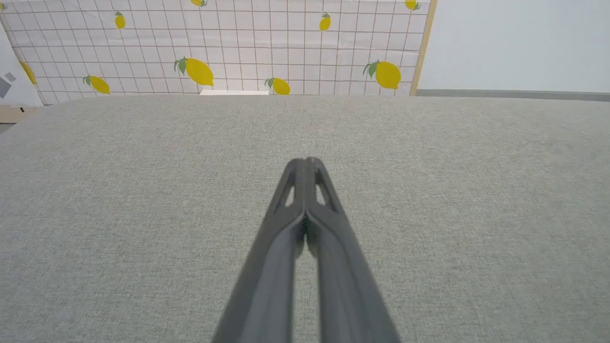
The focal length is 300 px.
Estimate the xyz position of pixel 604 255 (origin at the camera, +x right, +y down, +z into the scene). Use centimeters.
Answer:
(22.2, 6.3, 22.4)

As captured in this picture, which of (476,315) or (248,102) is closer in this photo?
(476,315)

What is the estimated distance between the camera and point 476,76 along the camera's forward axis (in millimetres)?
1119

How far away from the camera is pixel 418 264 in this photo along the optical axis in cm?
21.5

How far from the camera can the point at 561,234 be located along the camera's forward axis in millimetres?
237

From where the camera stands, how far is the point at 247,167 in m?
0.288

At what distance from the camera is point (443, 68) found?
43.16 inches

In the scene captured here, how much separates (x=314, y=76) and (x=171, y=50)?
1.463 feet

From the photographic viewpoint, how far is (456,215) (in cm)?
24.8

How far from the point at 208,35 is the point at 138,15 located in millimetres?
203

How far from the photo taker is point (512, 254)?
222 mm

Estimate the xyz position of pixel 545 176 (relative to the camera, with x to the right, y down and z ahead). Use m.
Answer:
(0.231, 0.005, 0.291)

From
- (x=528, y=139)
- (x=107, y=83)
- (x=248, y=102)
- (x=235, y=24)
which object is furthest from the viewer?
(x=107, y=83)

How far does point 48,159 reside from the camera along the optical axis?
30.4cm

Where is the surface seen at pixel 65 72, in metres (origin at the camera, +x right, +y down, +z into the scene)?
(-0.781, -0.322, 0.900)

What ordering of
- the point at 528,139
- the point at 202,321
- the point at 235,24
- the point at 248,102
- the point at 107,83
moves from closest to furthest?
the point at 202,321
the point at 528,139
the point at 248,102
the point at 235,24
the point at 107,83

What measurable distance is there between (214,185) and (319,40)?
720 millimetres

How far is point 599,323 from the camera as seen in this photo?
0.190 metres

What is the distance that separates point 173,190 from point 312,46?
0.732 m

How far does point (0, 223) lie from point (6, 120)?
117.5 centimetres

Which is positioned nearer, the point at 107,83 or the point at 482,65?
the point at 107,83

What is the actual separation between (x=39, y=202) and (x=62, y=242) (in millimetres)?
65

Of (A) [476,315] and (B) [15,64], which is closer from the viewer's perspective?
(A) [476,315]
